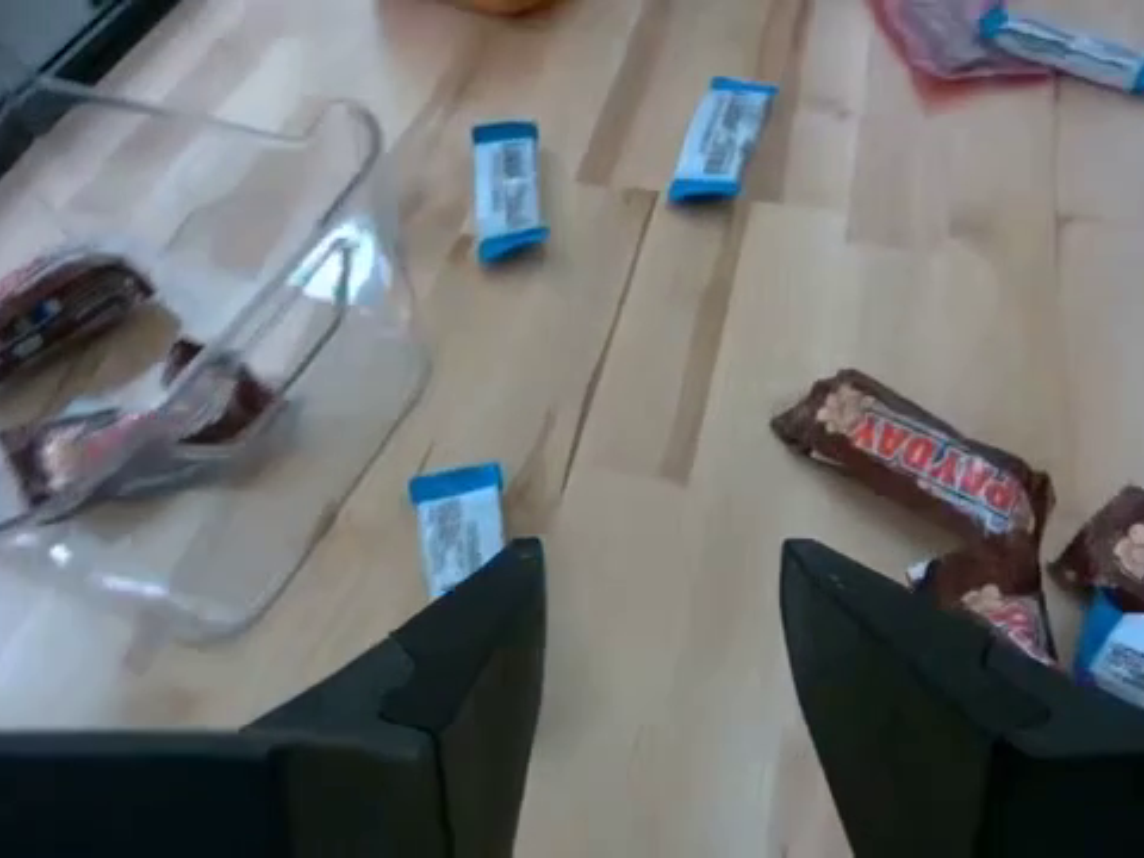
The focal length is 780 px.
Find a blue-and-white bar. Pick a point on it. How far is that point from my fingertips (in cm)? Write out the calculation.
Where the fingertips would meet: at (667, 571), depth ≈ 11.0 cm
Blue-and-white bar: at (456, 518), depth ≈ 26.7 cm
Ahead = object depth - fingertip depth = 26.7 - 11.0 = 15.7 cm
Right of the fingertips ≈ -5.8 cm
Down from the fingertips ≈ 0.9 cm
Distance = √(ahead² + right² + down²) = √(15.7² + (-5.8)² + 0.9²) = 16.8 cm
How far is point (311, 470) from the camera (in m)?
0.30
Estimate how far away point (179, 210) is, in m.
0.39
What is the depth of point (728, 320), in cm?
32.1
